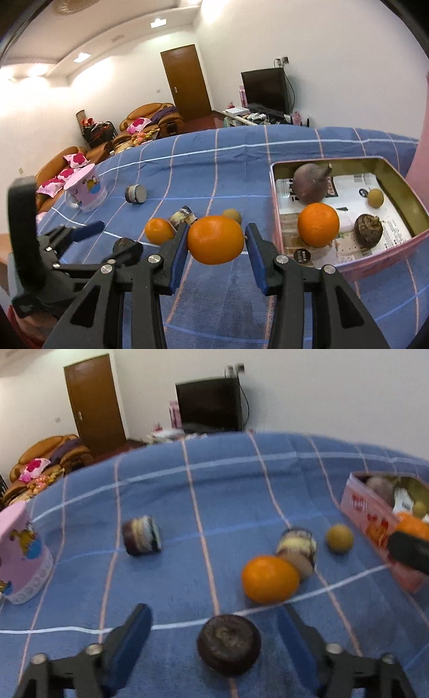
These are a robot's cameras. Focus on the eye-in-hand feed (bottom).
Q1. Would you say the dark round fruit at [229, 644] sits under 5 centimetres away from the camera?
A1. no

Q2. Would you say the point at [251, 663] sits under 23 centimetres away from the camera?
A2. yes

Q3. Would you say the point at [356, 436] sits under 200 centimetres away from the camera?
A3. yes

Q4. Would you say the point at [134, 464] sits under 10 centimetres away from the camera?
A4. no

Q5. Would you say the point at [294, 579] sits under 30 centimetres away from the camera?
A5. yes

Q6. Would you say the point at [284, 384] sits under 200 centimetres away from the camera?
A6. yes

